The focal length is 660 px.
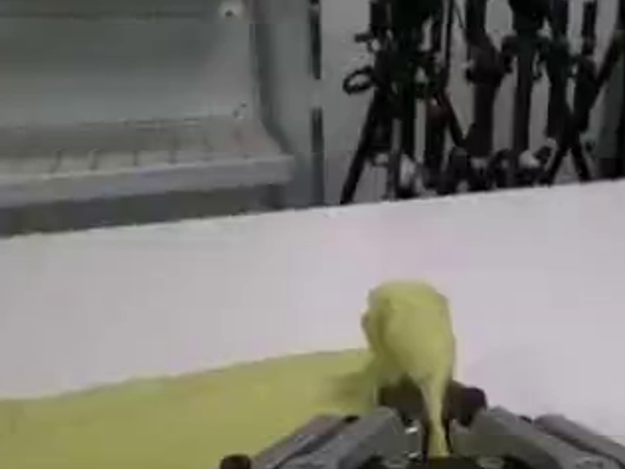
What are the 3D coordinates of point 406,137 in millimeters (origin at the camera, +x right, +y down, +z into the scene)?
(175, -178, 1193)

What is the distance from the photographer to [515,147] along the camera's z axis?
1277 mm

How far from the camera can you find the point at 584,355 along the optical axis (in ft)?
1.109

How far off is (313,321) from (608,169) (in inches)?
49.52

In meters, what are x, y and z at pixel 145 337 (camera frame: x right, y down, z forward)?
(-0.093, 0.058, 0.384)

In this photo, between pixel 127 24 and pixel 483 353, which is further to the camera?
pixel 127 24

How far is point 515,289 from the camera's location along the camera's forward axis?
0.420m

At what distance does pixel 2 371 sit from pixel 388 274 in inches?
9.31

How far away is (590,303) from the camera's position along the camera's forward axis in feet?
1.300

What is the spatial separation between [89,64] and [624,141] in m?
1.085

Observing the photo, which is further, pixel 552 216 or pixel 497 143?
pixel 497 143

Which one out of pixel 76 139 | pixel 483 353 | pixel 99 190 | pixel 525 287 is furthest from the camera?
pixel 76 139

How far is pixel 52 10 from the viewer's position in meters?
1.257

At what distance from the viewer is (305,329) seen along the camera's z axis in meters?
0.384

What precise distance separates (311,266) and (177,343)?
0.417 ft

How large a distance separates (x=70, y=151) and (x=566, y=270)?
89.4cm

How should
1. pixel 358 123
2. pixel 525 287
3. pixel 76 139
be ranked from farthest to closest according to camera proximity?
pixel 358 123 → pixel 76 139 → pixel 525 287

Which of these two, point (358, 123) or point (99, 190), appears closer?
point (99, 190)

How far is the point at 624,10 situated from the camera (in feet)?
4.268

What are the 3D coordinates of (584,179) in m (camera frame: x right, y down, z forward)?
(0.605, -0.123, 1.391)

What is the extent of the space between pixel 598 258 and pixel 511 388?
0.657 feet

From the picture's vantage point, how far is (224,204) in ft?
4.445

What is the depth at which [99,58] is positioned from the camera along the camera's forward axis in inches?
51.08
